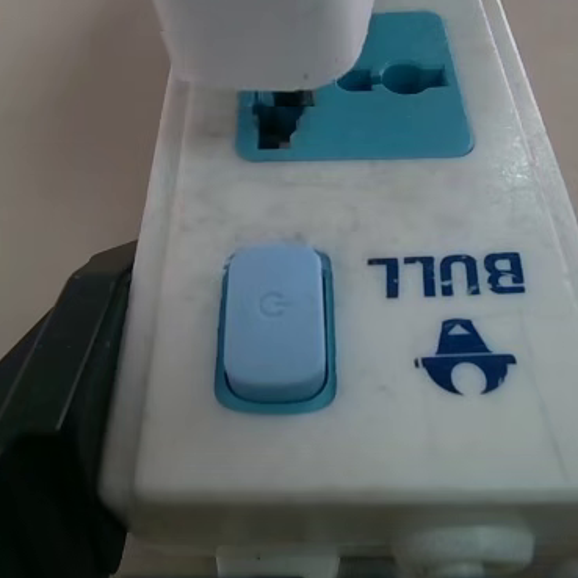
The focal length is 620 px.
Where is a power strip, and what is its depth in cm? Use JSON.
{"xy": [509, 453], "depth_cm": 6.2}
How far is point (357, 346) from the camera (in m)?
0.070
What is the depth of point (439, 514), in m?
0.062
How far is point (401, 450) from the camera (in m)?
0.063
